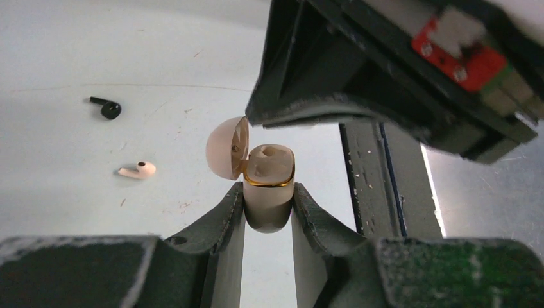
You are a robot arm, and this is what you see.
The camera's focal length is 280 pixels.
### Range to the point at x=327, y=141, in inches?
It's about 13.4 inches away.

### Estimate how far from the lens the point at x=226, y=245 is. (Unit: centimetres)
Approximately 8.1 centimetres.

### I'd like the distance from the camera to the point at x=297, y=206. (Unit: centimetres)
Looks like 11.5 centimetres.

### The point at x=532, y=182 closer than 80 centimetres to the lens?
yes

